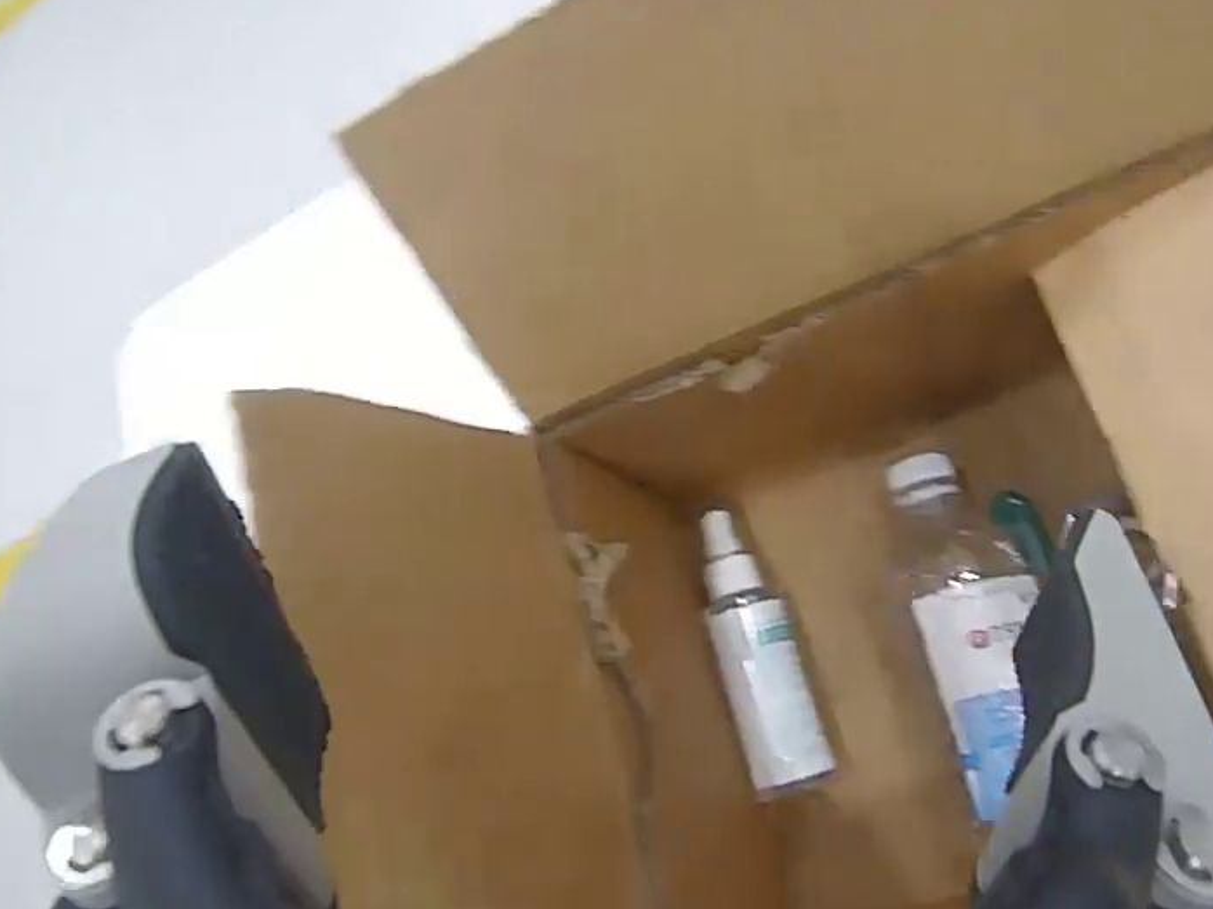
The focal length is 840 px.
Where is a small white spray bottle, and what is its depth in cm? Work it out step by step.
Pixel: (762, 663)
Endpoints: (712, 509), (799, 788)
Size in pixels = √((799 − 712)² + (788 − 509)²) = 292 px
Real size ≈ 14.0 cm
Distance from the camera = focal length × real size / size in pixels = 840 × 14.0 / 292 = 40.3 cm
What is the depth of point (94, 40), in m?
1.815
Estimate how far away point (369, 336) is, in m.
0.567
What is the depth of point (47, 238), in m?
1.731
